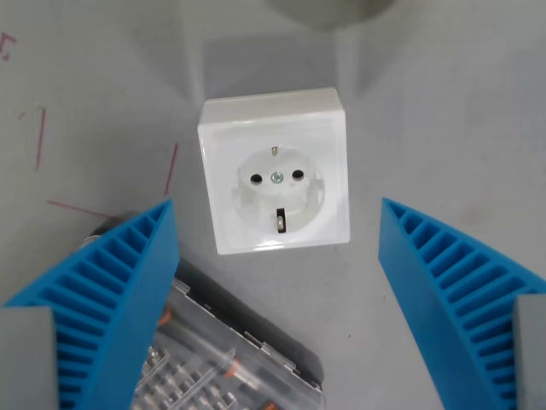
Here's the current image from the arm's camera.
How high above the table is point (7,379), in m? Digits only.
0.188
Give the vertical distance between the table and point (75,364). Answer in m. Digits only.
0.180
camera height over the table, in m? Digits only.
0.253
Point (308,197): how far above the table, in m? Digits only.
0.038
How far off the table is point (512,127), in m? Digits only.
0.000
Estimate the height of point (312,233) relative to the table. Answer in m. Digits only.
0.049
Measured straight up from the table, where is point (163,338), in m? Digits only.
0.020
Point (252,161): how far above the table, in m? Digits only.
0.043
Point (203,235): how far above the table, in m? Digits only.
0.000
